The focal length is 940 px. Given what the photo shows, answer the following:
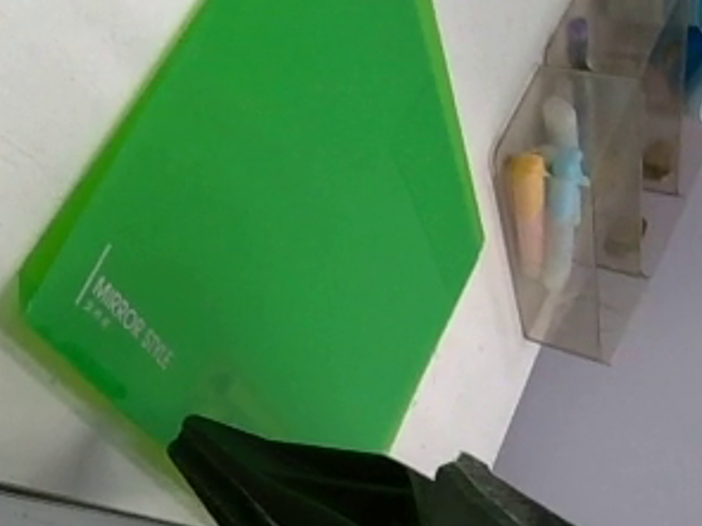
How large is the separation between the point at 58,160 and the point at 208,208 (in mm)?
76

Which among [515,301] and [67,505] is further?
[515,301]

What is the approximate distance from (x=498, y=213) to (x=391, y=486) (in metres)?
0.340

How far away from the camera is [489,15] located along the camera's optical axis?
20.73 inches

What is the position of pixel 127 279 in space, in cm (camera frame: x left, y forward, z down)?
(7.3, 30.1, 0.5)

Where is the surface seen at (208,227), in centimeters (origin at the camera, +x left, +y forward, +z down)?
(5.2, 34.1, -1.3)

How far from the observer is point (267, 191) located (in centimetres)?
37.4

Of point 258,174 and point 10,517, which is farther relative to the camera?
point 258,174

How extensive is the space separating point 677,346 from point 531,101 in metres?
0.337

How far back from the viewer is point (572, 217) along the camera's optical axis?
64.0 cm

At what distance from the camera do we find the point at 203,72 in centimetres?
32.2

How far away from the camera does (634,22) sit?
62.3 centimetres

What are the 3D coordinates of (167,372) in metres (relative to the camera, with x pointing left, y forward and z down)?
(0.067, 0.334, 0.040)

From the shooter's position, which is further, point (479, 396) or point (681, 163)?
point (681, 163)

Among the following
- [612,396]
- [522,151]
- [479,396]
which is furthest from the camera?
[612,396]

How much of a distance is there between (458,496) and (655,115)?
646mm

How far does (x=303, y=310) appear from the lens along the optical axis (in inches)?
16.57

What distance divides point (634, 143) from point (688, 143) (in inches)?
5.80

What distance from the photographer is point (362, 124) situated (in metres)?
0.432

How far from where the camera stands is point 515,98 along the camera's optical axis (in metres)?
0.592

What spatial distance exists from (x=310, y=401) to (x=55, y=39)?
0.774 ft

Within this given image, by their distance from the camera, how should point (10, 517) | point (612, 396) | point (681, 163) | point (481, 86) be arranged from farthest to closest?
point (612, 396) > point (681, 163) > point (481, 86) > point (10, 517)

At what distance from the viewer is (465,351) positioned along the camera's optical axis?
0.642 metres
